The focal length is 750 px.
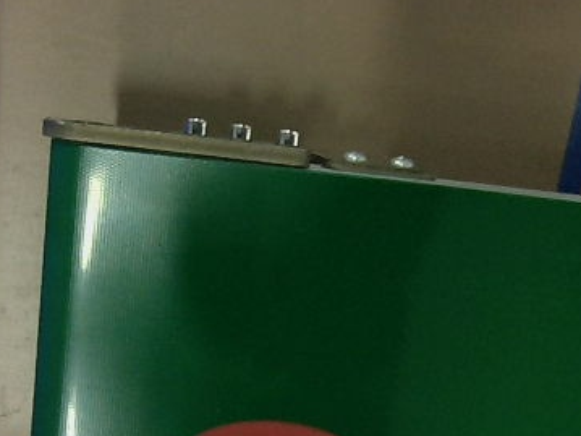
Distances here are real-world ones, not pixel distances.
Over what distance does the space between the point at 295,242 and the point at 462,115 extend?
4.14 inches

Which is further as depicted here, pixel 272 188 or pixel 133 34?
pixel 133 34

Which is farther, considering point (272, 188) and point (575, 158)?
point (575, 158)

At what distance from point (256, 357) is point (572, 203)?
10.7 centimetres

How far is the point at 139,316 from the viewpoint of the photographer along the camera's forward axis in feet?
0.760

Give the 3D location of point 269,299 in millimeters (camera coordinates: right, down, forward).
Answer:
(-7, 25, 234)

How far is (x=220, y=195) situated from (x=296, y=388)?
6.7 cm

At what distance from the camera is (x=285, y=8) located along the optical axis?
0.289m

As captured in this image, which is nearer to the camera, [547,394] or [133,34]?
[547,394]

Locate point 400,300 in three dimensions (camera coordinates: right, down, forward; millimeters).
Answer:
(34, 26, 238)

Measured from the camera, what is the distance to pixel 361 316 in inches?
9.34

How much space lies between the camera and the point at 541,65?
0.300 meters

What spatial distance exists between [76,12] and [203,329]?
0.134m

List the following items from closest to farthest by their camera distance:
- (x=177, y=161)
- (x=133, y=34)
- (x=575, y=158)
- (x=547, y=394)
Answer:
(x=177, y=161)
(x=547, y=394)
(x=133, y=34)
(x=575, y=158)

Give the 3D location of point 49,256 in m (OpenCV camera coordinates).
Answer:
(-0.075, 0.012, 0.229)

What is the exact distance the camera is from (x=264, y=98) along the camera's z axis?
0.293 meters

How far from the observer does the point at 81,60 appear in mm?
285

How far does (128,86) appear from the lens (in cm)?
28.7

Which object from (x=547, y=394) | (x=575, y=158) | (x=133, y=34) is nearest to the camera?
(x=547, y=394)

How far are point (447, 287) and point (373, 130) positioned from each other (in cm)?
8.3

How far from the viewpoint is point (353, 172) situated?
232mm

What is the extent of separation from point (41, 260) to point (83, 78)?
0.243 ft

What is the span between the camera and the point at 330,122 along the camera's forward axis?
296 mm
